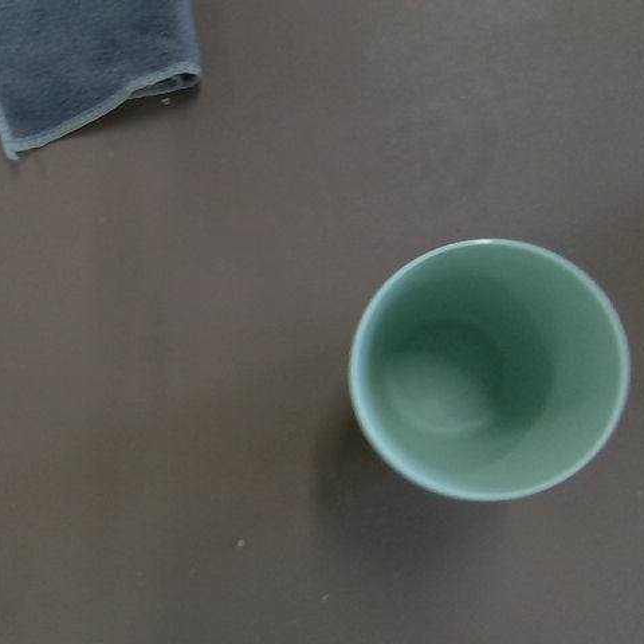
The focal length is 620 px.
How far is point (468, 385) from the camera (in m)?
0.26
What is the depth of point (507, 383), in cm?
25.4
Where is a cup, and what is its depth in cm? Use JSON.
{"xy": [490, 362], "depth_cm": 25.8}
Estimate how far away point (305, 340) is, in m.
0.28
